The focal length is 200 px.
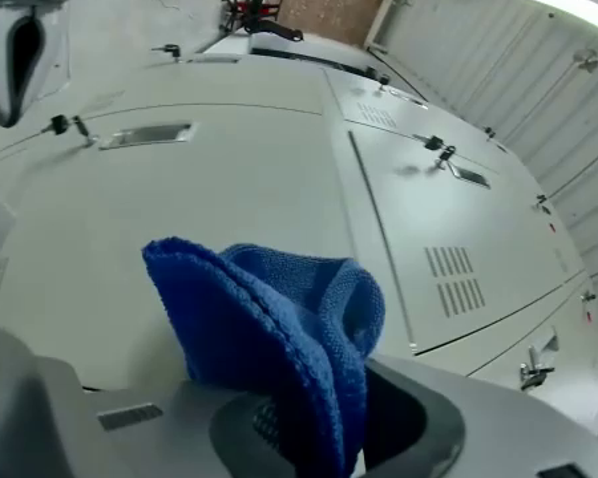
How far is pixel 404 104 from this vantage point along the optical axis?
1.207ft

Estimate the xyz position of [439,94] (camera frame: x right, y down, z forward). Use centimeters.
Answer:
(184.2, -209.9, 204.8)

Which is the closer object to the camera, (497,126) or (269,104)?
(269,104)

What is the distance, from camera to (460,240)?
0.169 metres

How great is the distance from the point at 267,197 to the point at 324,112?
183mm

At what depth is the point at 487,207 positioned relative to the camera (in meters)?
0.217

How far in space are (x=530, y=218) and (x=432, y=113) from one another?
0.350 m

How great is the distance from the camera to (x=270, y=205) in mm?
156

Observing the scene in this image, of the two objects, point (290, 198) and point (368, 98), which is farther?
point (368, 98)

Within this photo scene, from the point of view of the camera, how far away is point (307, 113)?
0.806 feet

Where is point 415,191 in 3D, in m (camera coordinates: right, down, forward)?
(0.127, -0.055, 0.196)

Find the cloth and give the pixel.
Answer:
(275, 323)

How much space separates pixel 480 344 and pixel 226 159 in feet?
0.909

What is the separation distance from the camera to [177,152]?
0.176 metres

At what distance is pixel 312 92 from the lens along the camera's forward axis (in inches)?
11.50

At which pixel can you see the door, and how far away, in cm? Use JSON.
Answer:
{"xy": [209, 195], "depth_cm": 15.4}

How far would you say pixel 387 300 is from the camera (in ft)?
0.416

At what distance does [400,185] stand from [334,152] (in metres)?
0.081

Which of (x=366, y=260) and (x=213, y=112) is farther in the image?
(x=213, y=112)
